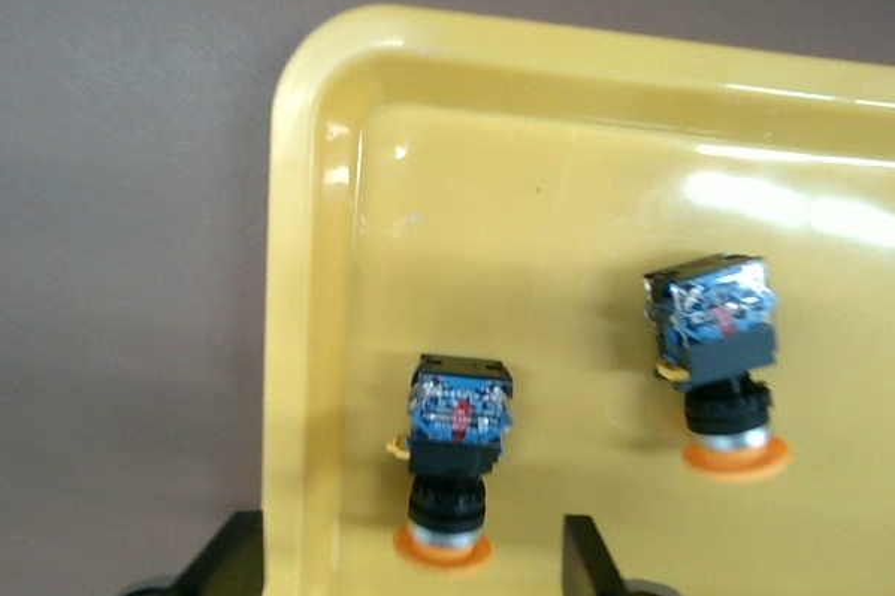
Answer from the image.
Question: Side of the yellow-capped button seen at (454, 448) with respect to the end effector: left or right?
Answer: Right

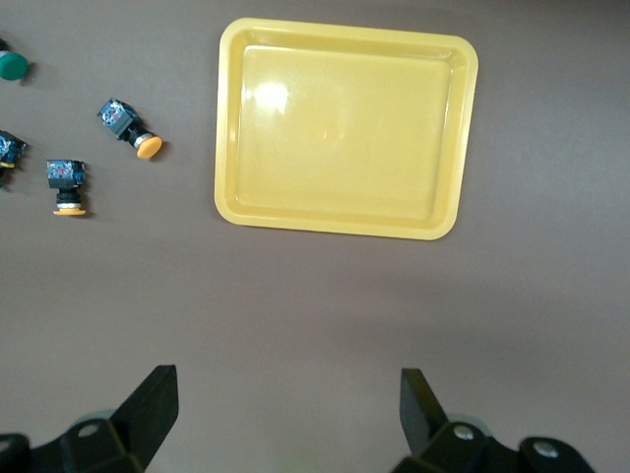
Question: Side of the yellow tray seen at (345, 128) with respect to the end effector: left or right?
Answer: Right

